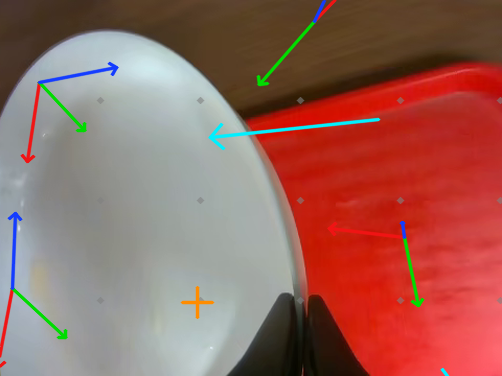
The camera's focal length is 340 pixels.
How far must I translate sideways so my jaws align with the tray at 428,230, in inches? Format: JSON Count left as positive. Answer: {"left_in": -3.5}
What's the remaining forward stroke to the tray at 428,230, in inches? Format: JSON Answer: {"value_in": 5.1}
